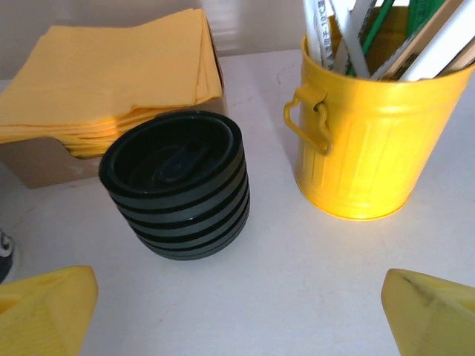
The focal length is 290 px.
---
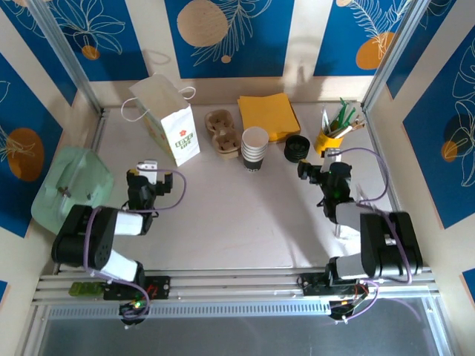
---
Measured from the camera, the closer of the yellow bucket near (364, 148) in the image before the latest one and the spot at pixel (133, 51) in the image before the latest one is the yellow bucket near (364, 148) in the image before the latest one.
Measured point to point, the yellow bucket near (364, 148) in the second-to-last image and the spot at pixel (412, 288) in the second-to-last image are 0.099 metres apart.
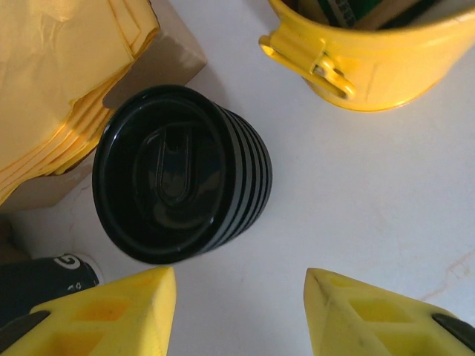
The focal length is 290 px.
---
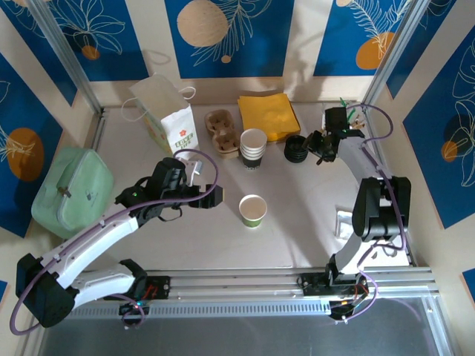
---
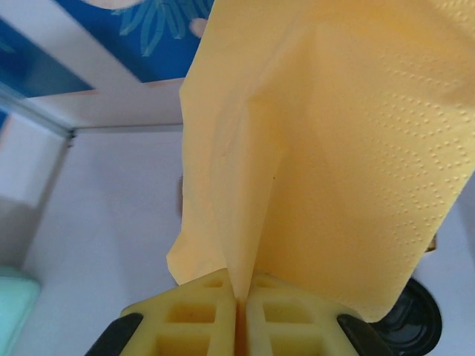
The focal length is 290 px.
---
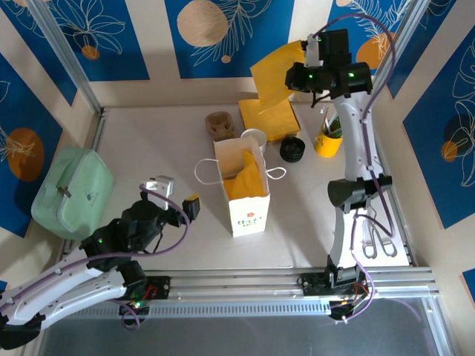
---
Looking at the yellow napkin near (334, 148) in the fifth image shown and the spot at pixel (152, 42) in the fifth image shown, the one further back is the spot at pixel (152, 42) in the fifth image shown.
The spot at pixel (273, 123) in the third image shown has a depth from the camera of 0.199 metres.
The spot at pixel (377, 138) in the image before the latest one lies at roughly 0.093 metres from the camera.
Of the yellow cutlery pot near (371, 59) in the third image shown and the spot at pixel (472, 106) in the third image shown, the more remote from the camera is the spot at pixel (472, 106) in the third image shown.
